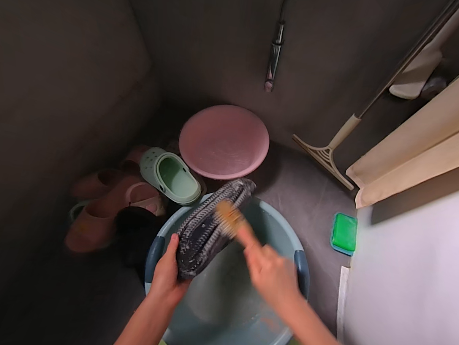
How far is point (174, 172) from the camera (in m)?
0.515
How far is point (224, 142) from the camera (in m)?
0.663
